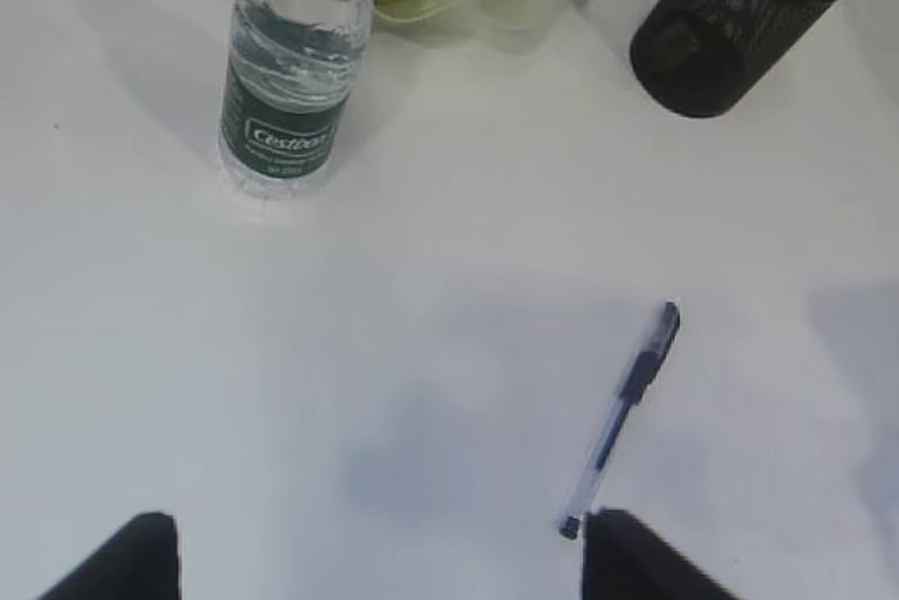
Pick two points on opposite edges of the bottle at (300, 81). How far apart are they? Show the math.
True size ≈ 5.4 cm
Edges: (228, 73), (351, 87)
Size in the image = √((351 - 228)² + (87 - 73)²) = 124 px
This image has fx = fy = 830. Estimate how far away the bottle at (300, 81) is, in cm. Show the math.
Depth = focal length × true size / size in the image = 830 × 5.4 / 124 = 36.1 cm
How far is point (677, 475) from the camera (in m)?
0.438
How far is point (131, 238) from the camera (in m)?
0.414
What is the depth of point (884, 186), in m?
0.545
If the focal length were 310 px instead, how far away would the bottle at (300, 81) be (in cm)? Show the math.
Depth = focal length × true size / size in the image = 310 × 5.4 / 124 = 13.5 cm
